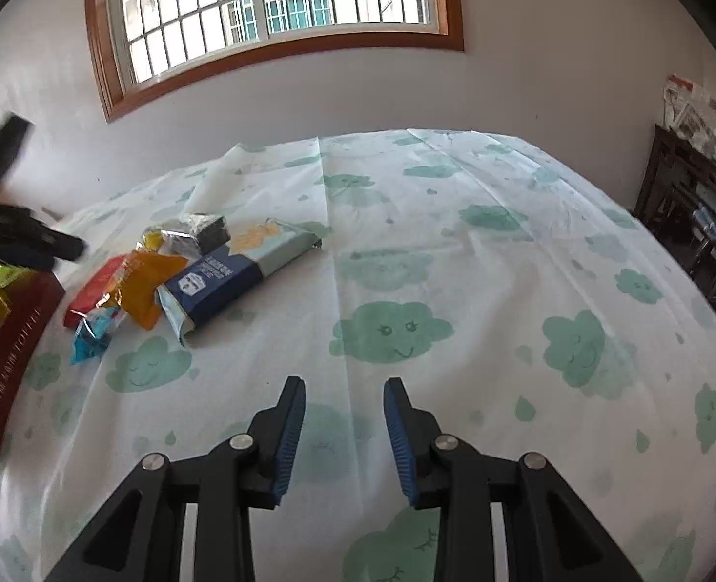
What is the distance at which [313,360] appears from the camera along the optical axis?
155 millimetres

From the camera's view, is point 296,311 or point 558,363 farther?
point 296,311

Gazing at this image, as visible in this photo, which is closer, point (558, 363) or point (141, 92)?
point (558, 363)

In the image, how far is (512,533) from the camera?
49 mm

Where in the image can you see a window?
[276,12]

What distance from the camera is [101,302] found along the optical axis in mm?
176

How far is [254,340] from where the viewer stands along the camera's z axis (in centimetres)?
16.8

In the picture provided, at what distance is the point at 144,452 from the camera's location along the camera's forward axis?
0.368ft

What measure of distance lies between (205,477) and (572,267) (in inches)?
10.41

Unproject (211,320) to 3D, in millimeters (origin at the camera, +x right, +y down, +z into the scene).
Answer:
(-97, 19, 181)

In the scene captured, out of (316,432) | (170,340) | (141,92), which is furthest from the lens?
(141,92)

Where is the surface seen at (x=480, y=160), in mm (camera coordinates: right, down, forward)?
(178, -189, 378)

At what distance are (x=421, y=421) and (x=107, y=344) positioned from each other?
0.739 feet

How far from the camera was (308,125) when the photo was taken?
3.434 ft

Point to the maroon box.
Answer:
[11,353]

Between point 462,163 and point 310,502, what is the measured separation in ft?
1.326

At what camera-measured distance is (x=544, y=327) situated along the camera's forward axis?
158 mm

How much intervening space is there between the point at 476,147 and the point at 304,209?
330 mm

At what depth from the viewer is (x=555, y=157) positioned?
1.156 metres
